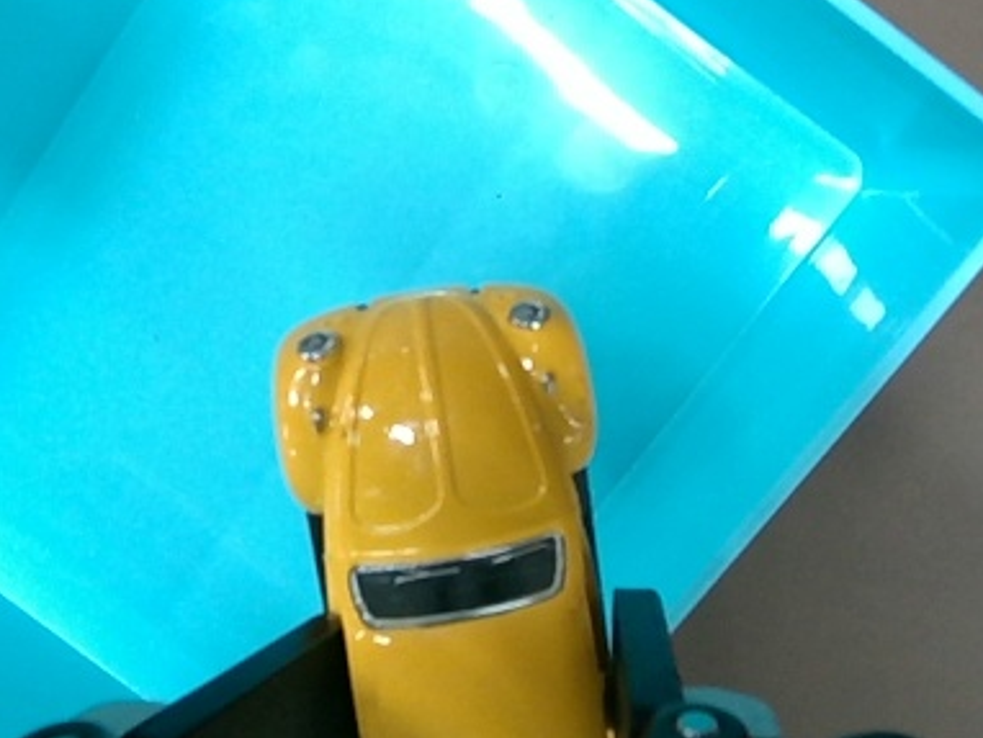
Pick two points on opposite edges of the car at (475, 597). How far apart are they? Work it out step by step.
True span: about 3.9 cm
Edges: (327, 607), (597, 589)
Span in the image = sqrt((597 - 327)^2 + (607 - 589)^2) = 271 px
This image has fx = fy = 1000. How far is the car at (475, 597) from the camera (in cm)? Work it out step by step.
Depth = focal length * true span / span in the image = 1000 * 3.9 / 271 = 14.4 cm
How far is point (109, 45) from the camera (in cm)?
32.3
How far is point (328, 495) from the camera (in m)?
0.145
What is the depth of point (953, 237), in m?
0.232
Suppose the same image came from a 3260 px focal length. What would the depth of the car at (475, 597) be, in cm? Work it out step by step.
Depth = focal length * true span / span in the image = 3260 * 3.9 / 271 = 46.9 cm
